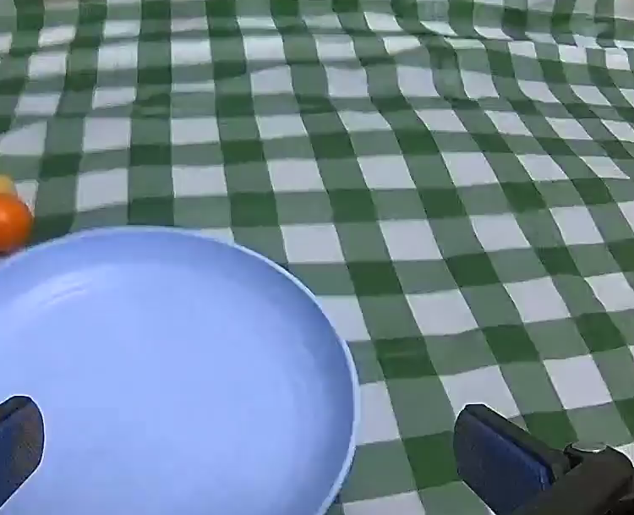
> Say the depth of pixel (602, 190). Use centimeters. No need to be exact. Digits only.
43
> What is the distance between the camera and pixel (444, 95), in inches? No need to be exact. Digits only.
20
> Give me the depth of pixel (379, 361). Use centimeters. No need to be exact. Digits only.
31
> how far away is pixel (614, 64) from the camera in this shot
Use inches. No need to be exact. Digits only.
23
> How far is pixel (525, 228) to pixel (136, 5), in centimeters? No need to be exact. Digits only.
41
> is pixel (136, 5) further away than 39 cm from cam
yes
